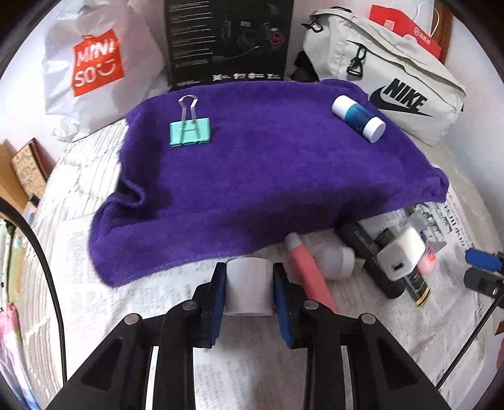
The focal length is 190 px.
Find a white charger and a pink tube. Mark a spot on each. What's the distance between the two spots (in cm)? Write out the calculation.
White charger: pixel (403, 255), depth ≈ 9.6 cm
Pink tube: pixel (310, 274), depth ≈ 11.3 cm
Difference across the image ≈ 6.5 cm
Depth difference = 11.3 - 9.6 = 1.7 cm
Total distance = √(difference across the image² + depth difference²) = √(6.5² + 1.7²) = 6.7 cm
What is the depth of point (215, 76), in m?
0.271
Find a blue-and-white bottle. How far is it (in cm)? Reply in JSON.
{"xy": [358, 118], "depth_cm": 19.8}
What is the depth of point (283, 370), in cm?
9.3
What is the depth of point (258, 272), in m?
0.102
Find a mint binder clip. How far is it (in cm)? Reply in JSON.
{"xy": [190, 128], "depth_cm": 18.0}
